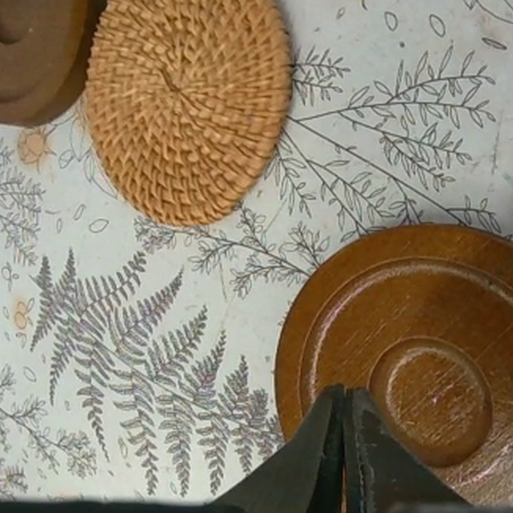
Does the direction the gripper faces take it within 2.7 cm of the woven coaster near 188,96?
A: No
B: Yes
A
How far forward, along the gripper's axis, is the woven coaster near 188,96 from the tips of the jaws?
A: 122.3 cm
B: 56.8 cm
C: 12.2 cm
D: 26.3 cm
C
